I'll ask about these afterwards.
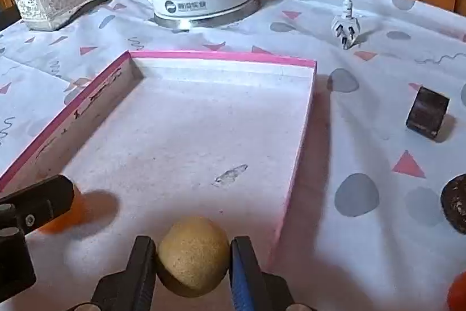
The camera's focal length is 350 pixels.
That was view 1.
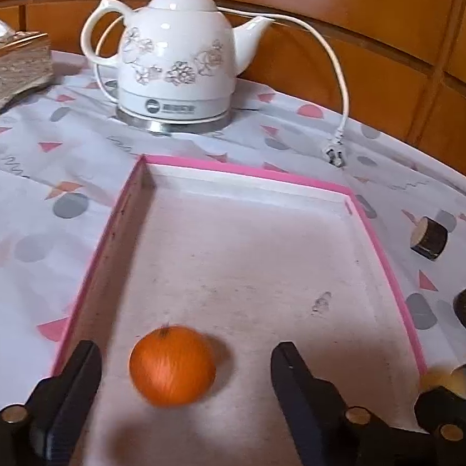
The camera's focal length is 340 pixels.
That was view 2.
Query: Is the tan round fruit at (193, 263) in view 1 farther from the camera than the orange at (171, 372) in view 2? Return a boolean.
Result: false
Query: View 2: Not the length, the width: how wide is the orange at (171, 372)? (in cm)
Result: approximately 4.0 cm
